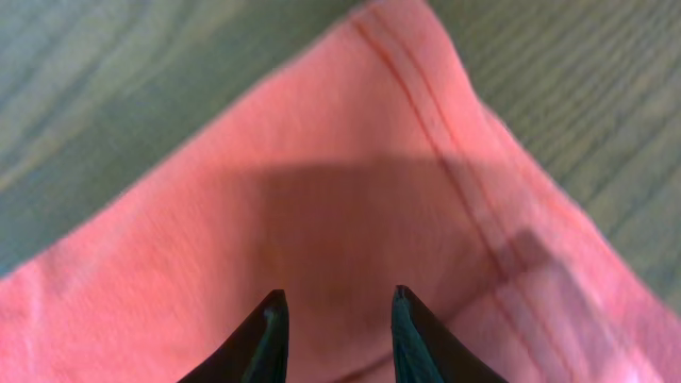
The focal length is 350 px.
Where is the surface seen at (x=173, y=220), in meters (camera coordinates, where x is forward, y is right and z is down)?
(0.125, -0.060, 0.011)

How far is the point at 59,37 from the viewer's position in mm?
150

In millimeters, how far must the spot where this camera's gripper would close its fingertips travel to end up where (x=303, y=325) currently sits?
22

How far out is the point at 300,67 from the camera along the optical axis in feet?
0.419

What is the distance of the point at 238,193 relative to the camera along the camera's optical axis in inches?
4.83

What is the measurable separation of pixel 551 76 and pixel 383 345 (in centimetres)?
10.3

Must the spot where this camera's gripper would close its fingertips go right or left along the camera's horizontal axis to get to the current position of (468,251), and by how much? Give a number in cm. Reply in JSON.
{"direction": "right", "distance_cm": 4.1}

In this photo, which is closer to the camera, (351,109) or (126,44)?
(351,109)

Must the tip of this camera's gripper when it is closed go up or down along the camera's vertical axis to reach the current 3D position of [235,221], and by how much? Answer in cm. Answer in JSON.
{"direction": "up", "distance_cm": 2.4}

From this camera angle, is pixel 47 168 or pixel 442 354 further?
pixel 47 168

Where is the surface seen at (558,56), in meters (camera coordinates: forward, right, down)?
(0.113, 0.073, -0.044)

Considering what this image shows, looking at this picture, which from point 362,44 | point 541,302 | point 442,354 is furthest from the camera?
point 362,44

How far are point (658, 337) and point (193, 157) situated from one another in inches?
6.12

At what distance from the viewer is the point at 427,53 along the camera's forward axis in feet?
0.394

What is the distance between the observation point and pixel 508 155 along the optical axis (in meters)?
0.110

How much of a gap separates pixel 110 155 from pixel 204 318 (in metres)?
0.075

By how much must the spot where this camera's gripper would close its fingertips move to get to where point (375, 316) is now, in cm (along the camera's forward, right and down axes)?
(1.3, 1.2, 0.5)

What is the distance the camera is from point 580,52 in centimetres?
11.2

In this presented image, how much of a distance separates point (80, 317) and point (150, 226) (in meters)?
0.043

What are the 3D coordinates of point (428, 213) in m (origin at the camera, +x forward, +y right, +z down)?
(0.111, 0.029, 0.007)

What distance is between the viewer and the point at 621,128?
0.349 feet

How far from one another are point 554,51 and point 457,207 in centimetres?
6.2

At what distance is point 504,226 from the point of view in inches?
4.18

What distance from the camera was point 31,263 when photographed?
13.4 centimetres

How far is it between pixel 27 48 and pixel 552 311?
0.752 feet

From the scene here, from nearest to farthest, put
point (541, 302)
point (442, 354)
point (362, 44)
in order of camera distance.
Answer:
1. point (442, 354)
2. point (541, 302)
3. point (362, 44)

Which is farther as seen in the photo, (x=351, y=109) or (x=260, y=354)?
(x=351, y=109)
